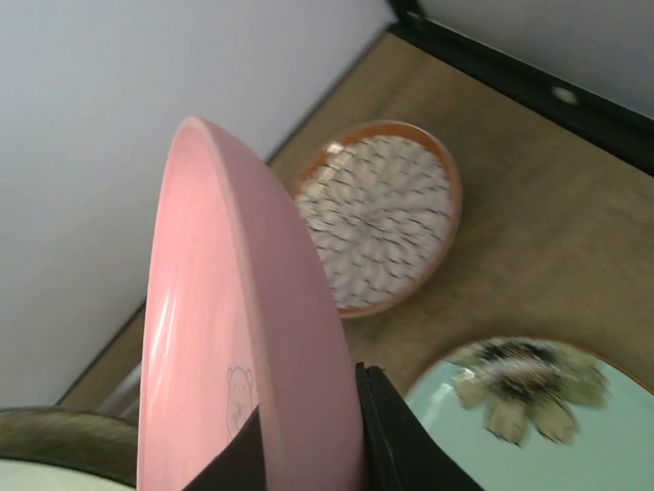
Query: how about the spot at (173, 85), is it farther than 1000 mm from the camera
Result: no
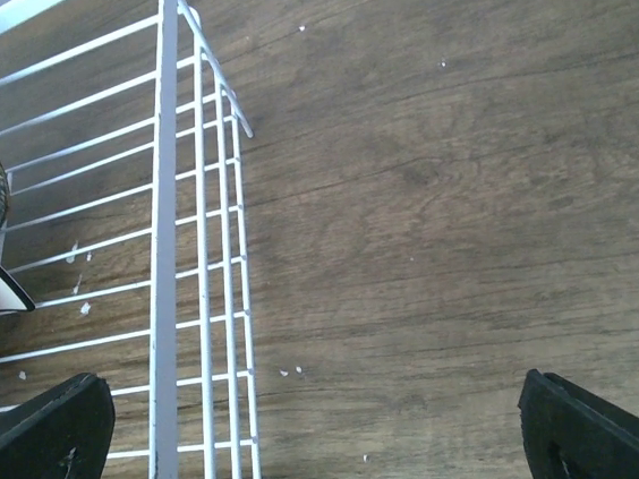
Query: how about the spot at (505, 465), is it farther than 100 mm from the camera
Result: yes
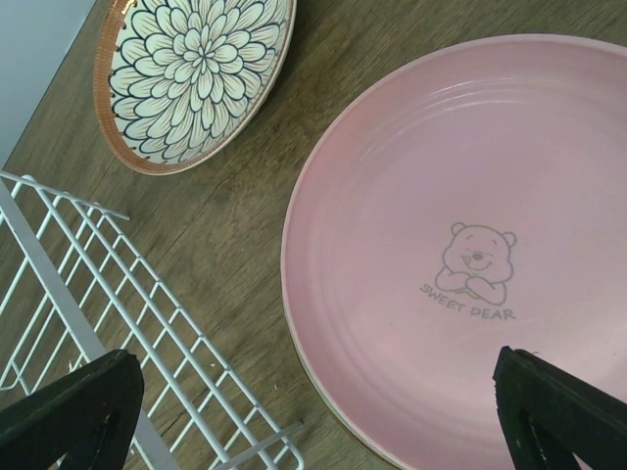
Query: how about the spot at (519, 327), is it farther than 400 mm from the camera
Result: no
